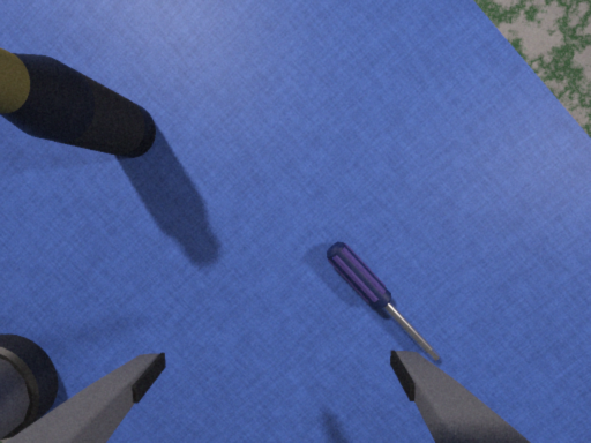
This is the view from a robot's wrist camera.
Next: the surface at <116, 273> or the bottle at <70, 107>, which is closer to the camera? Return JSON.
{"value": "bottle at <70, 107>"}
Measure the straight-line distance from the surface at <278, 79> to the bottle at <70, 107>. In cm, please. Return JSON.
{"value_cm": 13.9}
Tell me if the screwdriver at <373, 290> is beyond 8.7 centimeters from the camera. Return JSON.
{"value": true}
